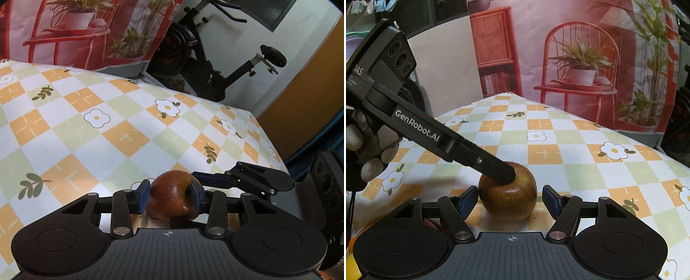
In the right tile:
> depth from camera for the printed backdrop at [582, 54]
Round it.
about 62 cm
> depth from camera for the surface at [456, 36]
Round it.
about 88 cm
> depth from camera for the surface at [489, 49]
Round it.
about 66 cm
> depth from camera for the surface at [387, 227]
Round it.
about 5 cm
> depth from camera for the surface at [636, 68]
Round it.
about 58 cm
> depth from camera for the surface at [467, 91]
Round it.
about 113 cm
